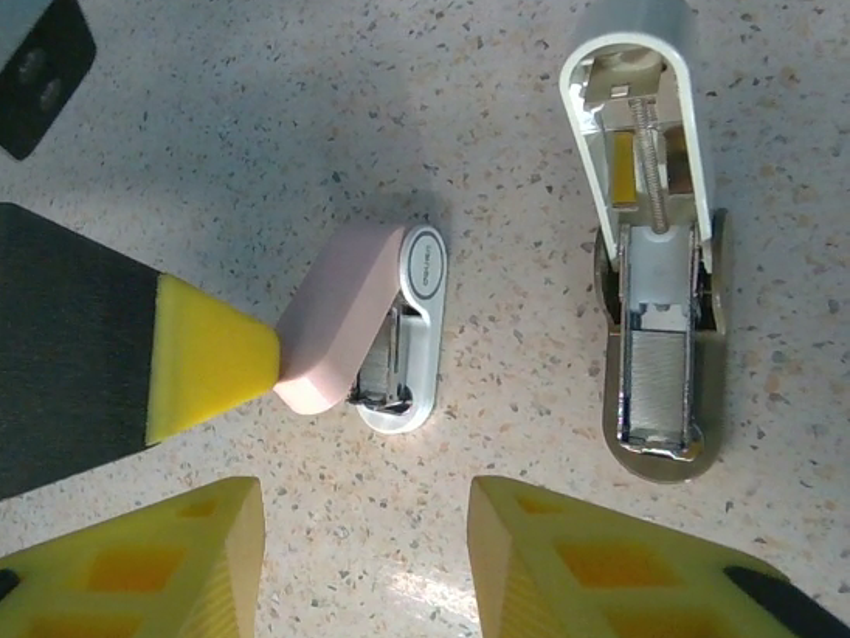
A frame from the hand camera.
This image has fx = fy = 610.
How much farther forward along the gripper's axis is the larger grey stapler at pixel [656, 306] than the fingertips?
around 5.7 cm
Left of the end effector or right of it, where's the larger grey stapler at pixel [656, 306]?
right
What vertical jog, in the gripper's own frame, puts the fingertips in line with the larger grey stapler at pixel [656, 306]?
0.4 cm up
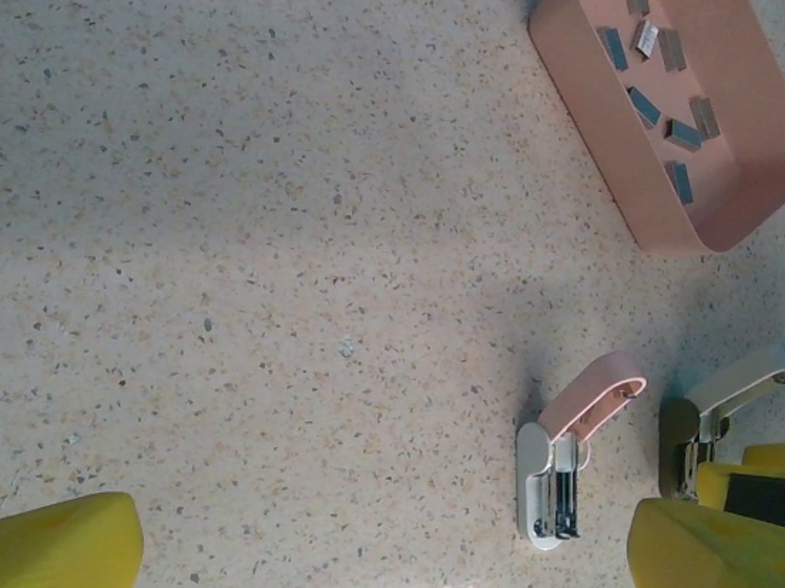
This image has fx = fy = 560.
How much farther forward along the gripper's axis is the dark channel exposed at pixel [556, 483] than the fingertips?
around 14.4 cm
Left of the end effector or right of it, where's the dark channel exposed at pixel [556, 483]?
right
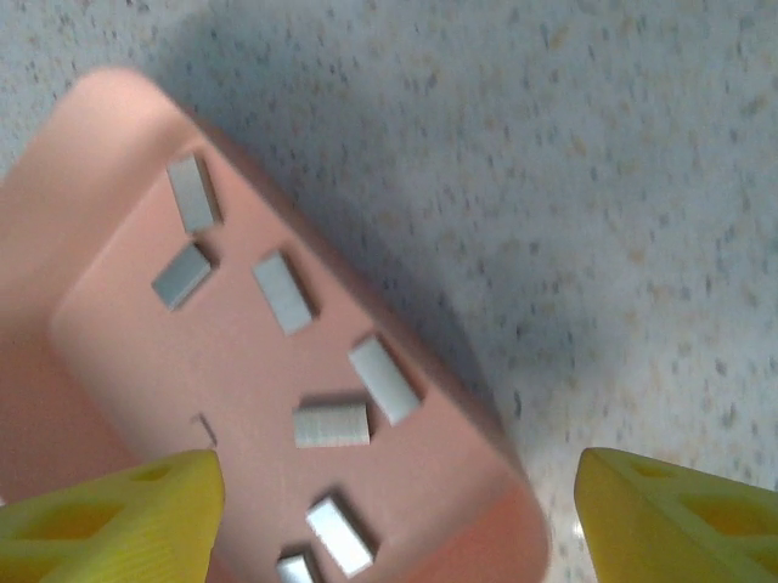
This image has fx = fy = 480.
How much farther forward along the gripper's axis is the shallow pink plastic tray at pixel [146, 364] than the fingertips?
around 8.4 cm
Left of the end effector or right of it, where's the tiny short grey metal staples?
left
